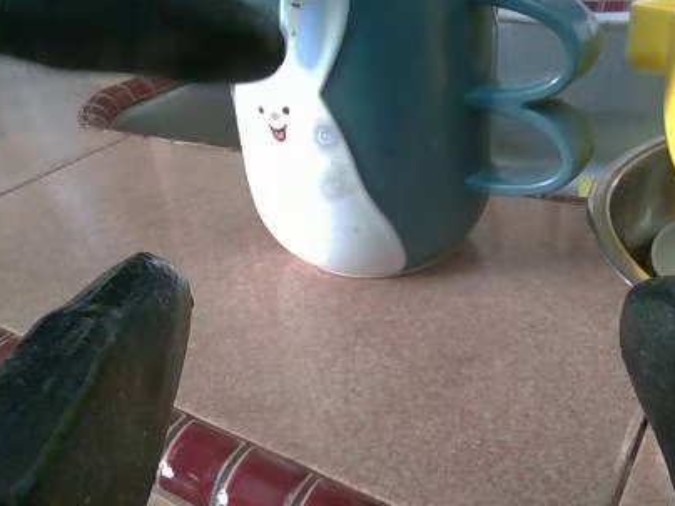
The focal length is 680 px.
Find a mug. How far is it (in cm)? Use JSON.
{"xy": [370, 169], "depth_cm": 18.0}
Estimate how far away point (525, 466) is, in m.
0.143
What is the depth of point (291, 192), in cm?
18.9
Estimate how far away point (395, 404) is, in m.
0.164
